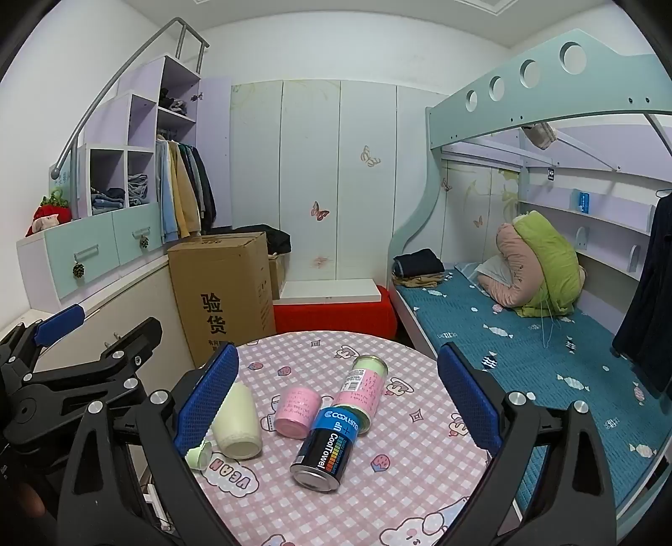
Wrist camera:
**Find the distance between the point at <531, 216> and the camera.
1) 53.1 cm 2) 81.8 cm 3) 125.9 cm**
3)

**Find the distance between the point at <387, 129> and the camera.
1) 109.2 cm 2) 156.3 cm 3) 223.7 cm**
2)

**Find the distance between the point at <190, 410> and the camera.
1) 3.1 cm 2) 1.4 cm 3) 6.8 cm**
3)

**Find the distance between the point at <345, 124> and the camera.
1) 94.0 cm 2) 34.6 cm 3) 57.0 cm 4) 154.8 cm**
4)

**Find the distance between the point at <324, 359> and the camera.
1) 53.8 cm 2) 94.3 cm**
1)

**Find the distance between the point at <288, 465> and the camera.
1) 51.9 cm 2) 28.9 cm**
2)

